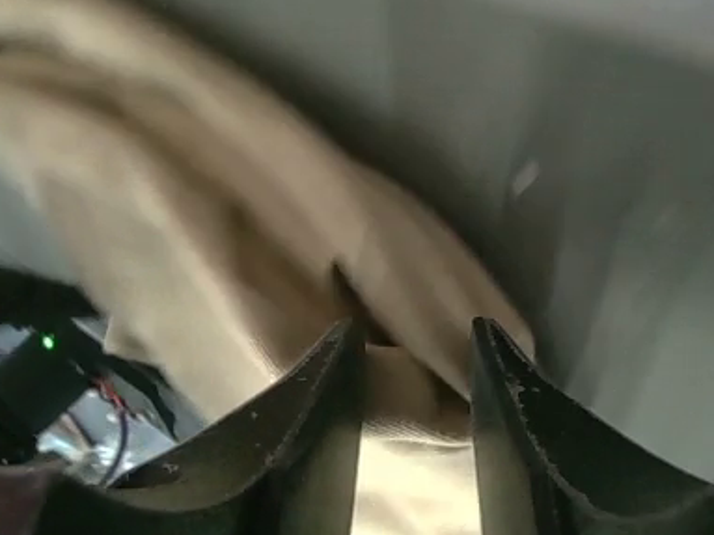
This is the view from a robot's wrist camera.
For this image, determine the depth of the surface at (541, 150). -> From the viewpoint of this photo, the surface at (541, 150) is 13 cm away.
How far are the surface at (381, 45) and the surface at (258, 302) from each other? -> The real-world distance between the surface at (381, 45) and the surface at (258, 302) is approximately 6 cm.
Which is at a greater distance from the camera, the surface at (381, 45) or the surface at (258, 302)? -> Looking at the surface at (381, 45) and the surface at (258, 302), the one further back is the surface at (258, 302).
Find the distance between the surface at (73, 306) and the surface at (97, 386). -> The vector from the surface at (73, 306) to the surface at (97, 386) has a length of 32 cm.
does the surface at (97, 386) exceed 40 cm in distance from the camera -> yes
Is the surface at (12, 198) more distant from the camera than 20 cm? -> yes
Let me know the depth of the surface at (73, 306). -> The picture puts the surface at (73, 306) at a depth of 29 cm.
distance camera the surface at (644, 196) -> From the viewpoint of this photo, the surface at (644, 196) is 12 cm away.
